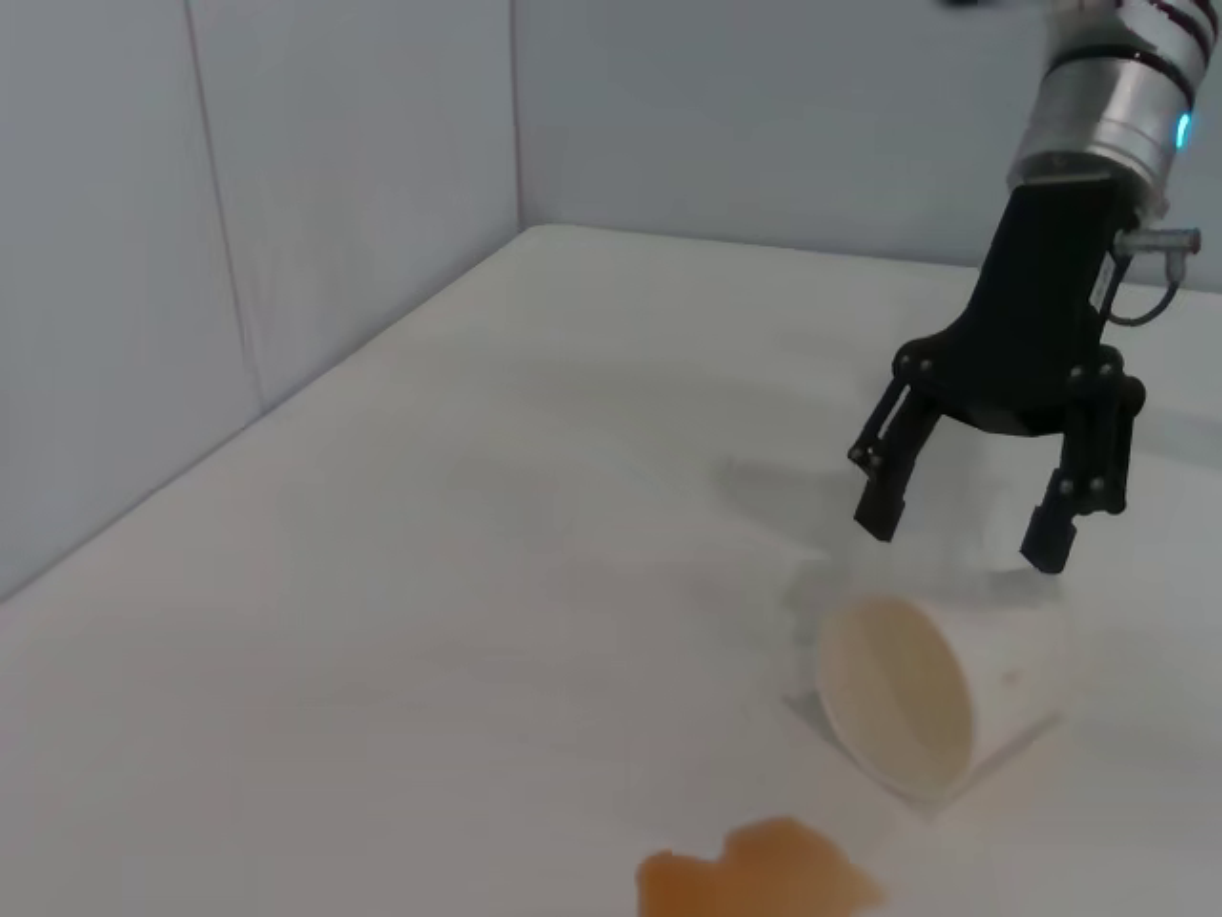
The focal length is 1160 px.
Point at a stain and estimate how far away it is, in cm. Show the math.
Pixel: (755, 881)
Endpoints: (638, 867), (860, 867)
Span in the image = 860 − 638 = 222 px
Physical span ≈ 7.4 cm
Depth = focal length × physical span ÷ span in the image = 1160 × 7.4 ÷ 222 = 38.7 cm
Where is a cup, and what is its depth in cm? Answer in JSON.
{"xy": [898, 690], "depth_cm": 42.7}
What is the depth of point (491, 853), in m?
0.39
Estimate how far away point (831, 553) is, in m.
0.56
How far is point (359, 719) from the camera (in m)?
0.45
